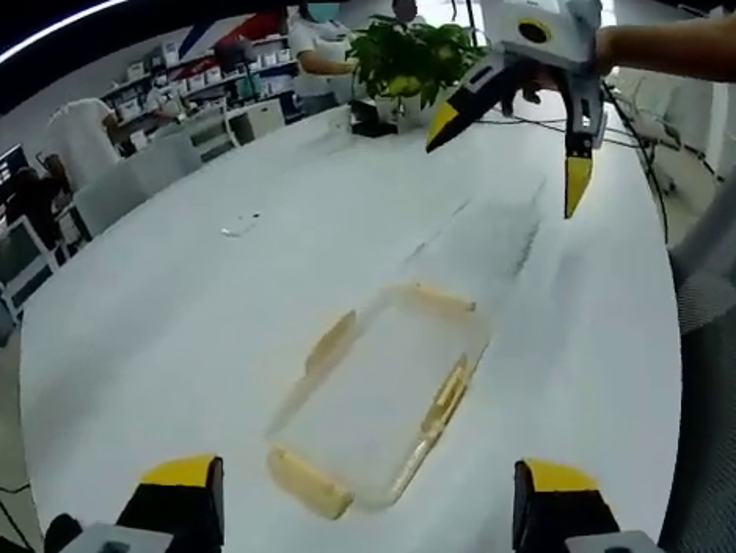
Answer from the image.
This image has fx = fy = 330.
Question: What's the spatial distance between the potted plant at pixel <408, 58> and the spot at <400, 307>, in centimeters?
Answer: The spot at <400, 307> lies at a distance from the potted plant at pixel <408, 58> of about 69.1 cm.

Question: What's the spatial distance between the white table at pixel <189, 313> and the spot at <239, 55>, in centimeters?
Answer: The spot at <239, 55> lies at a distance from the white table at pixel <189, 313> of about 459.3 cm.

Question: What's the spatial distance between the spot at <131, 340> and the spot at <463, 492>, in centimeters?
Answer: The spot at <463, 492> lies at a distance from the spot at <131, 340> of about 39.1 cm.

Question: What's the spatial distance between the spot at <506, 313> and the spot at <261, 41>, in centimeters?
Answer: The spot at <261, 41> lies at a distance from the spot at <506, 313> of about 657.8 cm.

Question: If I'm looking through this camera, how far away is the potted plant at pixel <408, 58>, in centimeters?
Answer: From the lens, the potted plant at pixel <408, 58> is about 68.8 cm away.

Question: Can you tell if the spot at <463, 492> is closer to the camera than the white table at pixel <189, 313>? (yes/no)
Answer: yes

